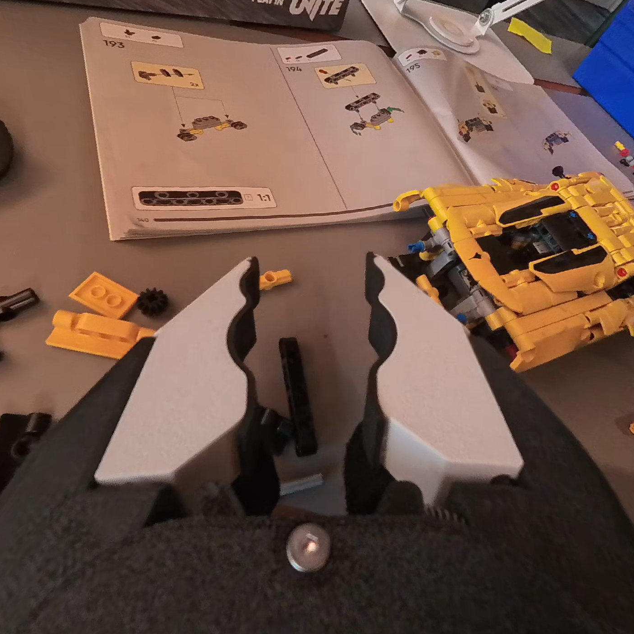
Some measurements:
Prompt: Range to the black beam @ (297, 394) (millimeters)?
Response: around 172 millimeters

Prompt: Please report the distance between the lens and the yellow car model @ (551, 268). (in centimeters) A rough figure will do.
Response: around 19 centimeters

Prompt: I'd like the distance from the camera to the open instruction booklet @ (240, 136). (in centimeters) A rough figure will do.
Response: around 24 centimeters

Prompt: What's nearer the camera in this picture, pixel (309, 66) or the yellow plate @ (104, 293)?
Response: the yellow plate @ (104, 293)

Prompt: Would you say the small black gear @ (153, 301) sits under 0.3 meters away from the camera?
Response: yes

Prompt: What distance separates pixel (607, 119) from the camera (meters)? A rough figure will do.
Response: around 0.49 meters

